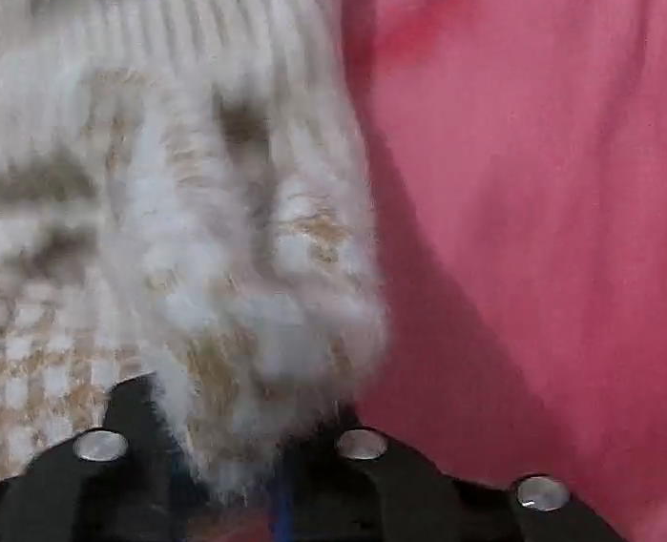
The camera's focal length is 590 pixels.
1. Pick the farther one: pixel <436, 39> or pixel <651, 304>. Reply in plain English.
Of pixel <436, 39> and pixel <651, 304>, the one with the larger depth is pixel <436, 39>.
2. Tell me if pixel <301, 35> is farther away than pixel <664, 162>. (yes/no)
yes
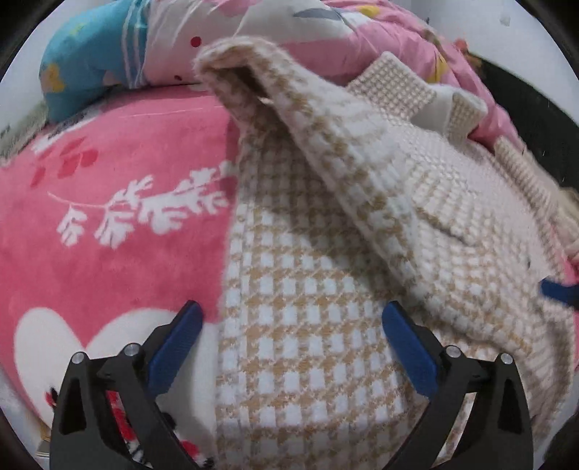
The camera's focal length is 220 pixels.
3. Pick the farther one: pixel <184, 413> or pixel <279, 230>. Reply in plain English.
Of pixel <184, 413> and pixel <279, 230>, the one with the larger depth is pixel <279, 230>.
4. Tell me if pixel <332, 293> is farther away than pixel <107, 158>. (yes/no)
no
